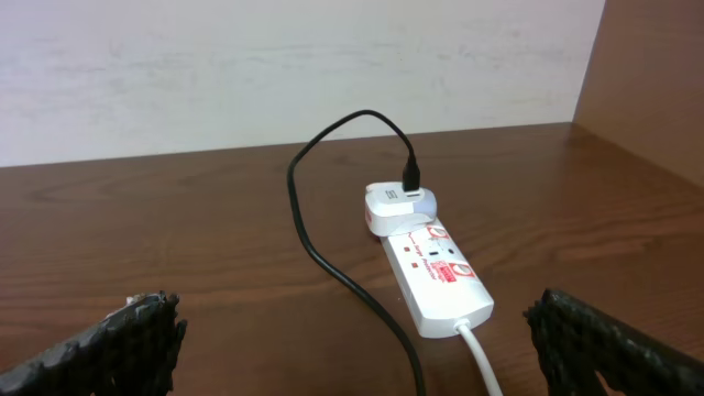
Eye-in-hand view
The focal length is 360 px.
Distance from the claw tips to the white plug at pixel 402,209 is estimated at 25.3 centimetres.
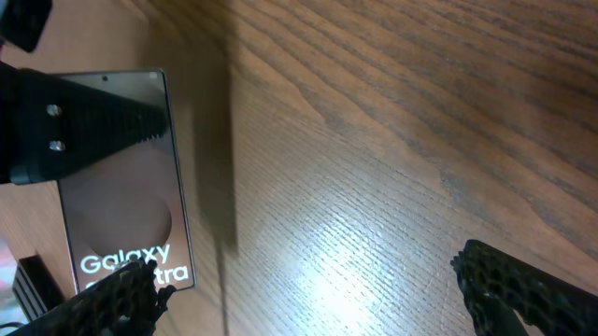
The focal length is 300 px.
Distance from the claw tips to the phone at pixel 121,195 is estimated at 16.3 centimetres.
